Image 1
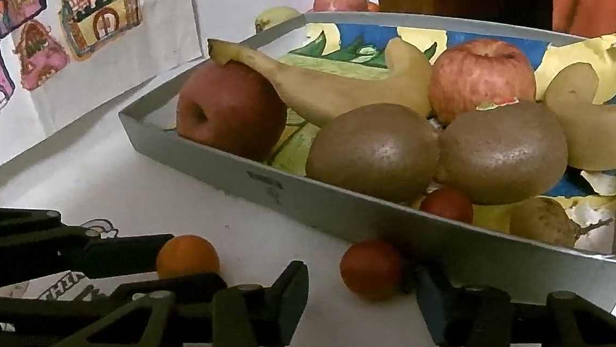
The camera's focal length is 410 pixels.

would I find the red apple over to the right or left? right
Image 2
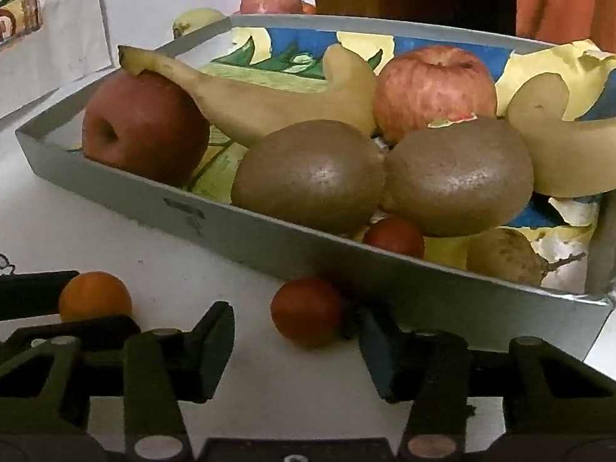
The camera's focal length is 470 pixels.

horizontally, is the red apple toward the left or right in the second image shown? right
